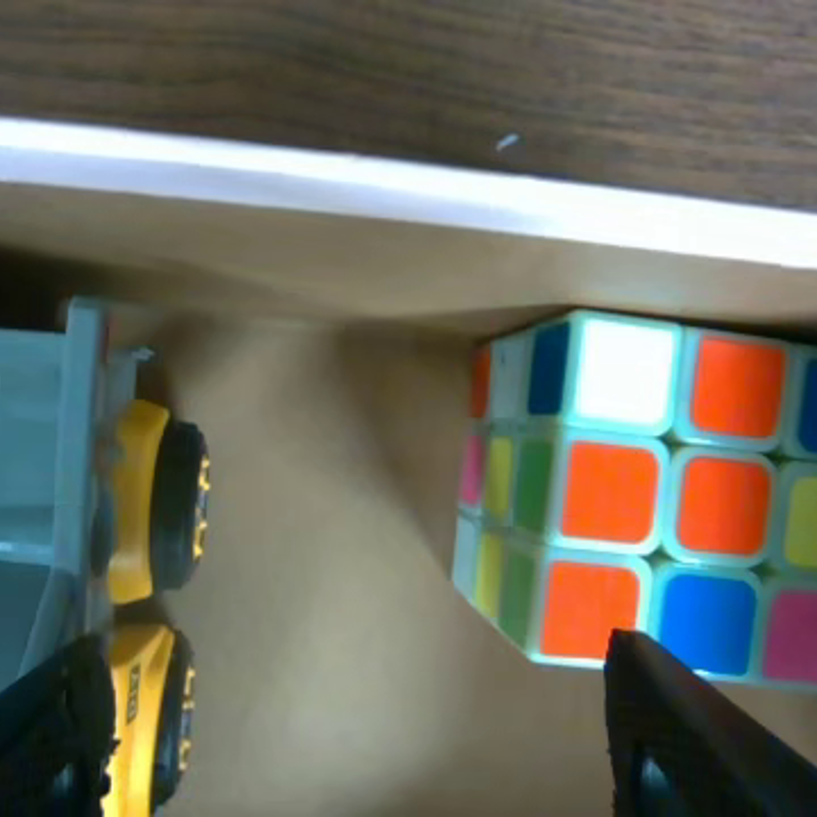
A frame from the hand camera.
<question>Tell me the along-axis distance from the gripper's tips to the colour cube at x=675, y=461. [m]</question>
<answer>It's 0.03 m.</answer>
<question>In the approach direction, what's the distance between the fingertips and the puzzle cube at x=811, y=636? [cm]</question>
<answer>2 cm.</answer>
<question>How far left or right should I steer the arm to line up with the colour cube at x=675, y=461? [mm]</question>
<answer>About 54 mm to the right, I think.</answer>
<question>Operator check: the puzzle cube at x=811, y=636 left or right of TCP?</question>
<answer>Pretty sure it's right.</answer>
